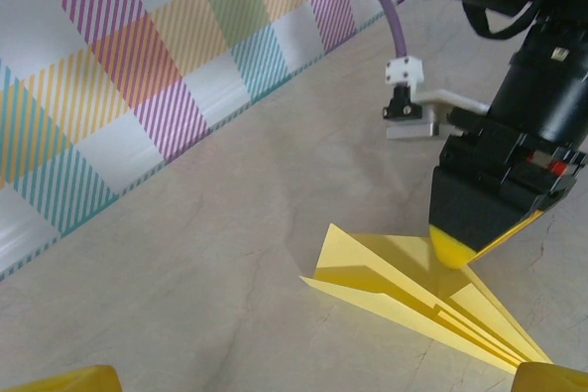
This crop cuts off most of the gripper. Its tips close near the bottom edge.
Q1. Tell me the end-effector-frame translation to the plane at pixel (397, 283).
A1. Right: 0.059m, then down: 0.074m, then forward: 0.163m.

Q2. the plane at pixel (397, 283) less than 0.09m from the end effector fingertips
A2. No.

